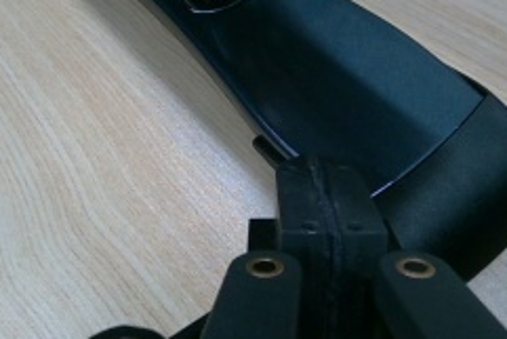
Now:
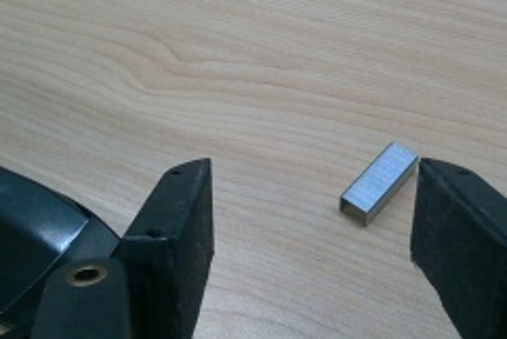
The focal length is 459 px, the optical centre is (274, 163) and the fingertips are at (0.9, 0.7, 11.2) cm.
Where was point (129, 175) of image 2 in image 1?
[500, 41]
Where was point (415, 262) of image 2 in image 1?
out of view
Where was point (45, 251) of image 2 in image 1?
[412, 128]
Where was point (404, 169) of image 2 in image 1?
out of view
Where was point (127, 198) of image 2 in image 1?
[502, 77]
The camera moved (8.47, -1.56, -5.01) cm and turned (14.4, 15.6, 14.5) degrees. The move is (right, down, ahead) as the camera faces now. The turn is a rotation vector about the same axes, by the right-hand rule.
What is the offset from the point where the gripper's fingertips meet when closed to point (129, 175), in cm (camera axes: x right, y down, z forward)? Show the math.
Match in image 1: (500, 41)
Lens distortion: small
With the camera's turn undone = (500, 41) rotated by (-14.4, -15.6, -14.5) degrees = (336, 132)
Disparity in x = 336 - 129 = 207 px
Pixels from centre = 336 - 274 = 62 px
Depth = (focal length · move right - pixels from centre · move ahead) / disparity = (459 · 8.47 - 62 · (-5.01)) / 207 = (3887.73 - (-310.62)) / 207 = 4198.35 / 207 = 20.3 cm
Right of the camera = (x - centre x) · depth / focal length = (129 - 274) · 20.3 / 459 = -6.4 cm
Down from the camera = (y - centre y) · depth / focal length = (175 - 163) · 20.3 / 459 = 0.5 cm
Offset = (right, down, depth) - fingertips = (-6.4, 0.5, 20.3) - (0.9, 0.7, 11.2) = (-7.3, -0.2, 9.1) cm
Between the fingers? no
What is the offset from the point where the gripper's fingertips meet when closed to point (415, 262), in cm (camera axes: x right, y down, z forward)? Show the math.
Match in image 1: out of view, so can't triangulate
Depth by eye ≈ 9.8 cm
Right of the camera = (x - centre x) · depth / focal length = (415 - 274) · 9.8 / 459 = 3.0 cm
Down from the camera = (y - centre y) · depth / focal length = (262 - 163) · 9.8 / 459 = 2.1 cm
Offset = (right, down, depth) - fingertips = (3.0, 2.1, 9.8) - (0.9, 0.7, 11.2) = (2.1, 1.4, -1.4) cm
Between the fingers? maybe
